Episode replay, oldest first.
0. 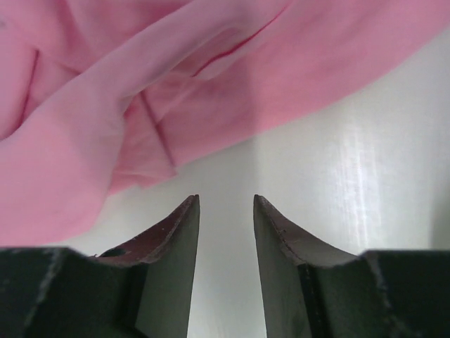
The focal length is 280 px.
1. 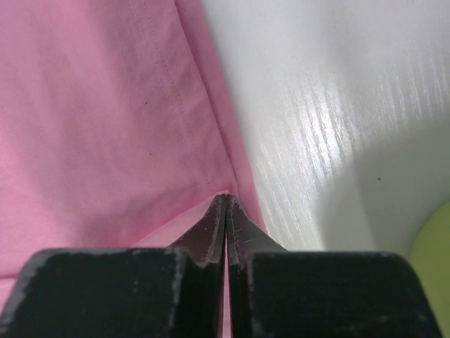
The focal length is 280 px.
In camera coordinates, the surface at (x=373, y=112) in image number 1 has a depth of 14 centimeters.
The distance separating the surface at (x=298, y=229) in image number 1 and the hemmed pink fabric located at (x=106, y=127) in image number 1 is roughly 13 centimeters.
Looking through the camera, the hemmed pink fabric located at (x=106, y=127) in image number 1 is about 16 centimeters away.
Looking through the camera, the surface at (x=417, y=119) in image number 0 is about 19 centimeters away.
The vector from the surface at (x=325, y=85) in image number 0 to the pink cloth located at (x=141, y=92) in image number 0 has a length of 13 centimeters.
